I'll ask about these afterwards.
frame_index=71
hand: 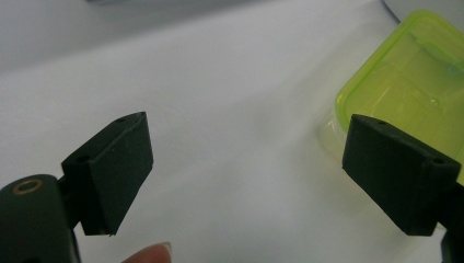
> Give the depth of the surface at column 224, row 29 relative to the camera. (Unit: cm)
21.6
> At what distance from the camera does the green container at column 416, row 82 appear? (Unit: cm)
23.0
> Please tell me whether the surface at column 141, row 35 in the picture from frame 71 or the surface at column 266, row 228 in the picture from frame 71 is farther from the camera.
surface at column 141, row 35 in the picture from frame 71
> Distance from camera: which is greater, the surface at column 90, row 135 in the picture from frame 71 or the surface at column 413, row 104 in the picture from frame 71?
surface at column 413, row 104 in the picture from frame 71
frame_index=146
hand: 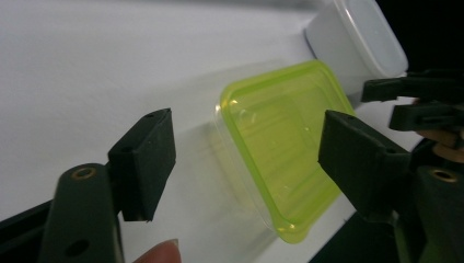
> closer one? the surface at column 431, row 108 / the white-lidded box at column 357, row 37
surface at column 431, row 108
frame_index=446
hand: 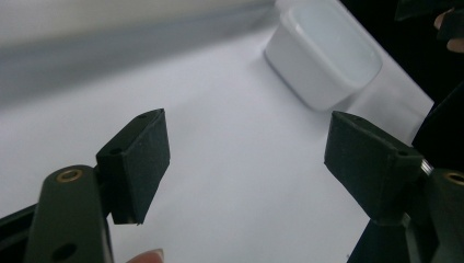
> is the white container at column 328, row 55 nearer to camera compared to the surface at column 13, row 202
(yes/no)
no
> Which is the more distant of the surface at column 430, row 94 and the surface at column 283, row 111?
surface at column 430, row 94
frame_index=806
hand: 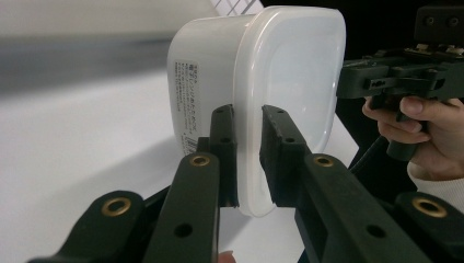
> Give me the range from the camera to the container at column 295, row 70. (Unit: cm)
15.8
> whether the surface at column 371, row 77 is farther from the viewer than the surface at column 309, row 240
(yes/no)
yes
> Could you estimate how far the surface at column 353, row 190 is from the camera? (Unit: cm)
6.3
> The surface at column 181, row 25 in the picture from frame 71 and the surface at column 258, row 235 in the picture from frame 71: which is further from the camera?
surface at column 181, row 25 in the picture from frame 71
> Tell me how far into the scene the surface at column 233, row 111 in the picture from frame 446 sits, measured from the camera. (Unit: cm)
25.4
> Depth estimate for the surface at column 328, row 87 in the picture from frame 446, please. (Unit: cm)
26.7
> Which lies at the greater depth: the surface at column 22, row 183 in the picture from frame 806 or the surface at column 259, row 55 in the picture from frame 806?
surface at column 22, row 183 in the picture from frame 806
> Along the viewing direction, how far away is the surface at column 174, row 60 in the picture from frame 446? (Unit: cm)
25.0
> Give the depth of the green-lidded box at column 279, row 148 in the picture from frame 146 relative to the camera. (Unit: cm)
23.3
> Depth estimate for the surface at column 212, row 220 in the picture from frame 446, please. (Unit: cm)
19.4
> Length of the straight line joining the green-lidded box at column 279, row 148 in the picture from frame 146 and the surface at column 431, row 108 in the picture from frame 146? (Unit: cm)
13.0
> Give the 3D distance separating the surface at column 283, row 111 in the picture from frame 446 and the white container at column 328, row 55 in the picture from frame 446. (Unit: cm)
7.8
